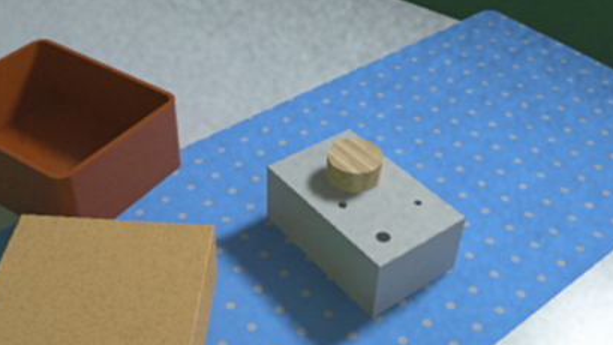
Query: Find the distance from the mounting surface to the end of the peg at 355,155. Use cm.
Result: 1.5
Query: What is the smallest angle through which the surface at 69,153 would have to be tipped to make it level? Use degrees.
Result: 0
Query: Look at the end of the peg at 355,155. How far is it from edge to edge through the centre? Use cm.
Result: 3.4
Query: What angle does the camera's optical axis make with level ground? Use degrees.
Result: 40
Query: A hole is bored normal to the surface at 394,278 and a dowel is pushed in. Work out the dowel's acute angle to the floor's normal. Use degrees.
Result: 90
